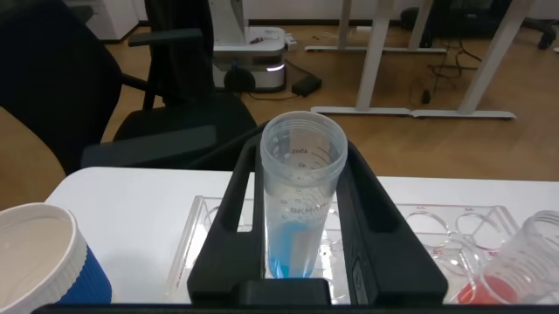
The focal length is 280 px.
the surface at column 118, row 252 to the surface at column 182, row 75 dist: 1.12 metres
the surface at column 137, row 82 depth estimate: 0.88 metres
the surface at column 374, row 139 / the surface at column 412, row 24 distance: 1.82 metres
